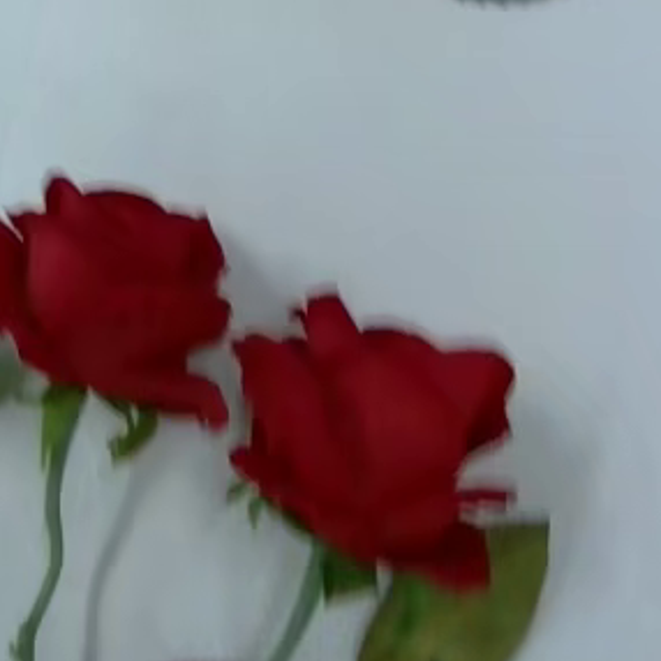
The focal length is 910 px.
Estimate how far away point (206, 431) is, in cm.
30.9
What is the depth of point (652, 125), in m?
0.294
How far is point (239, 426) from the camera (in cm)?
30.6
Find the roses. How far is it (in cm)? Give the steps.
Location: (112, 292)
Endpoints: (78, 384), (129, 192)
Size in pixels = √((129 - 78)² + (384 - 192)²) = 199 px
Actual size ≈ 5.9 cm
Distance = focal length · actual size / size in pixels = 910 · 5.9 / 199 = 27.0 cm
